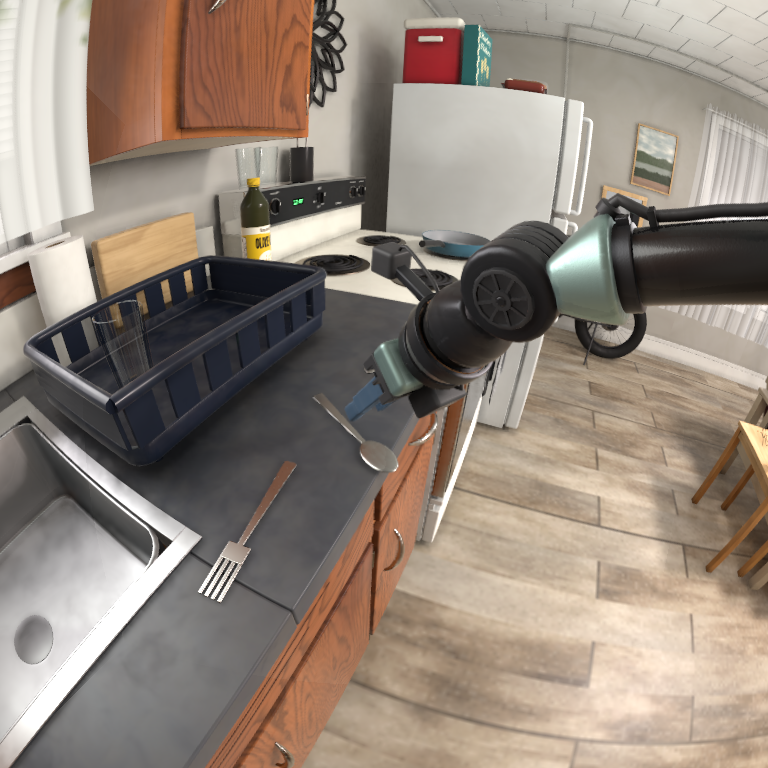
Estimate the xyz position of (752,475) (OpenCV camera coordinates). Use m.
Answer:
(1.847, 0.459, 1.249)

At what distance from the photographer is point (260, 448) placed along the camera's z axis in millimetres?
431

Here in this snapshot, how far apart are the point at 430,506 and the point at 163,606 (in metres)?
1.020

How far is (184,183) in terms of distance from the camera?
31.55 inches

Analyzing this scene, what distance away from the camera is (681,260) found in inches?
4.93

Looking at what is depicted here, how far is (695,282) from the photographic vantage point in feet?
0.408

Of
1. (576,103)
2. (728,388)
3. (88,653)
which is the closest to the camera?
(88,653)

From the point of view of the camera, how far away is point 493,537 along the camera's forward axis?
1.346 meters

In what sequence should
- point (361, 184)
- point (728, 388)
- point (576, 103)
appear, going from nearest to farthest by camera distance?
point (576, 103)
point (361, 184)
point (728, 388)

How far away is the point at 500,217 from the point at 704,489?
5.267 feet

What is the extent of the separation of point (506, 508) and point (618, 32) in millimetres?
3009

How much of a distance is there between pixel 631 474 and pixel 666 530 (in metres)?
0.367

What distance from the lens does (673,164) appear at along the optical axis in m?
1.961

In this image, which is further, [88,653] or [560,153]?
[560,153]

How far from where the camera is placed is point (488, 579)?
3.912ft

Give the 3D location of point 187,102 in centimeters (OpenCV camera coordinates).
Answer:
(-29.3, -42.0, 41.0)

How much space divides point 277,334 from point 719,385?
11.720 ft

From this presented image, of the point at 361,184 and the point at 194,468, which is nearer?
the point at 194,468

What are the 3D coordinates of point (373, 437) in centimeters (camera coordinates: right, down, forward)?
(-1.3, 6.4, 45.9)

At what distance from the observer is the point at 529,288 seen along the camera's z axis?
177mm

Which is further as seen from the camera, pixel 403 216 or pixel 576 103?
pixel 403 216

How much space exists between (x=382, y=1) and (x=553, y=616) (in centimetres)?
276.0

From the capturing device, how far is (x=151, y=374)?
1.090 feet
